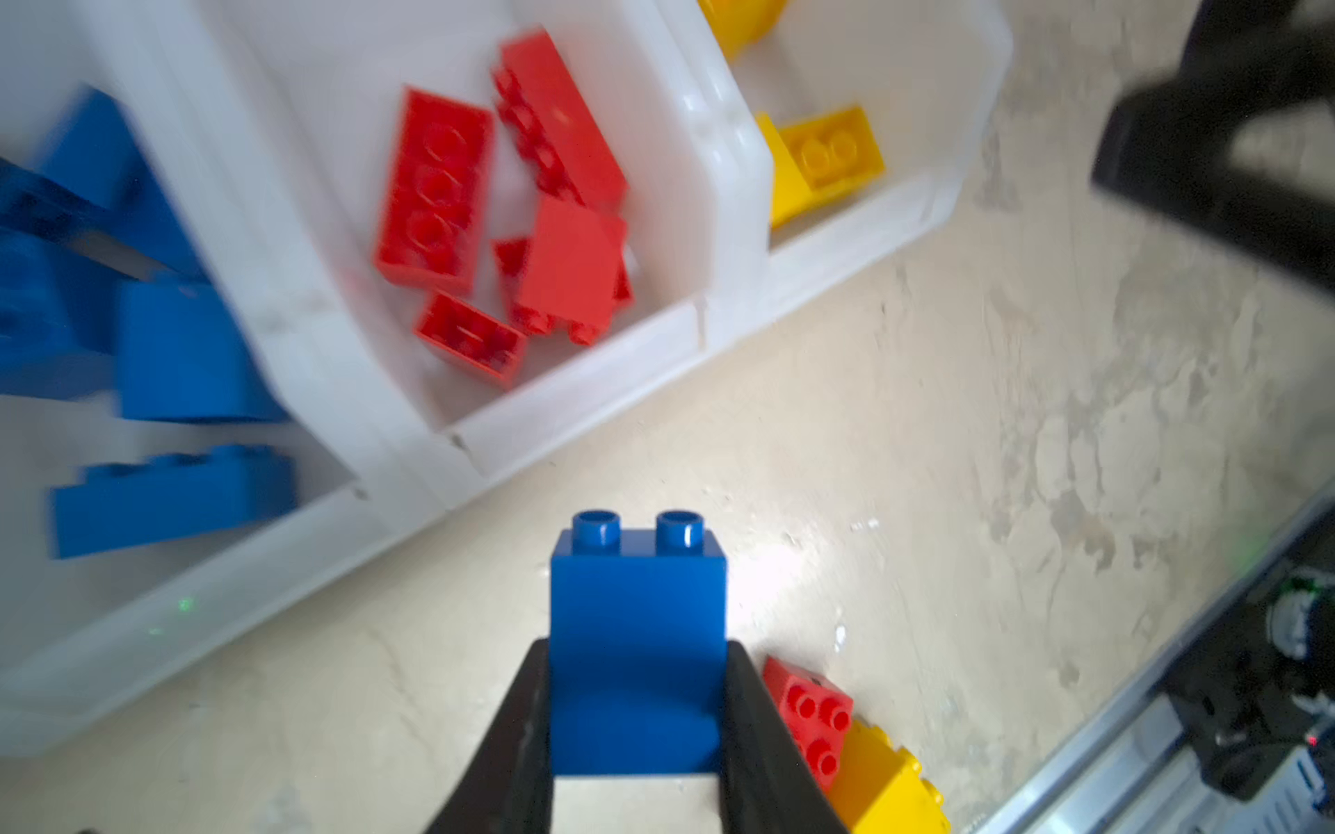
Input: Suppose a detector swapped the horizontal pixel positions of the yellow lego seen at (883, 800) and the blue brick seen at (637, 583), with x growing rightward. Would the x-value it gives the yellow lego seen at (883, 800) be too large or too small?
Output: too small
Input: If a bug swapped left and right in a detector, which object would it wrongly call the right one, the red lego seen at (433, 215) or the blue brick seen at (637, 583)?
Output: the red lego
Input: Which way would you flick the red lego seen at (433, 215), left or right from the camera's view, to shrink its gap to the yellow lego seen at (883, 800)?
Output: right
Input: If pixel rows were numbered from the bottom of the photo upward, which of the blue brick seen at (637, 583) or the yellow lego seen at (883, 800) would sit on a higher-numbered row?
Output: the blue brick
